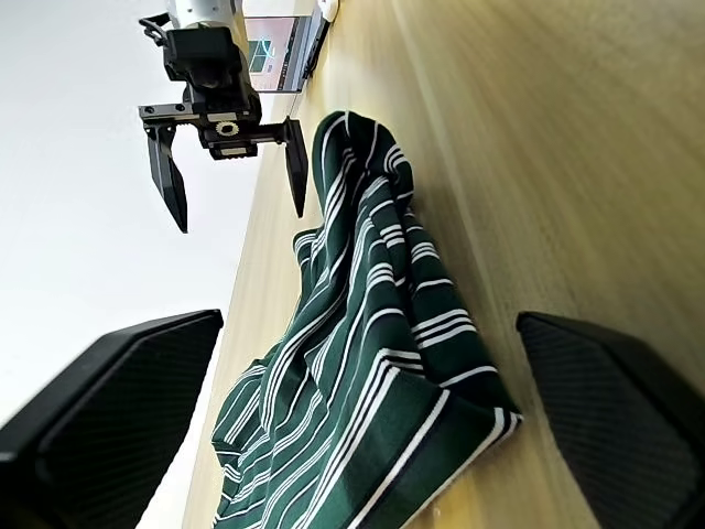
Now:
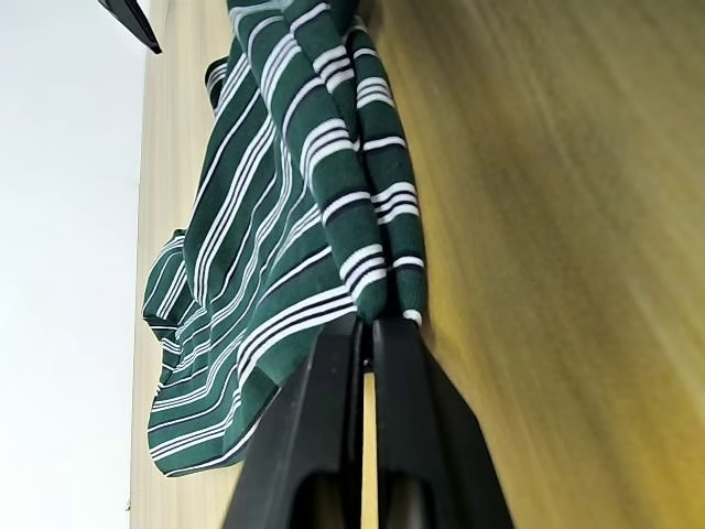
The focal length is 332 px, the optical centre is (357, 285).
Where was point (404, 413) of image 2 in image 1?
on the gripper
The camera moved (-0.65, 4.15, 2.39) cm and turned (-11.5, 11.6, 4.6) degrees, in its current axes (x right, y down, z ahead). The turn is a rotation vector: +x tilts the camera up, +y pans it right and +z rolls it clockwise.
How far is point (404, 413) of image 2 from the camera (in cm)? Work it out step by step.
In image 1: it moves with the camera, so can't triangulate
Depth by eye ~ 5.8 cm
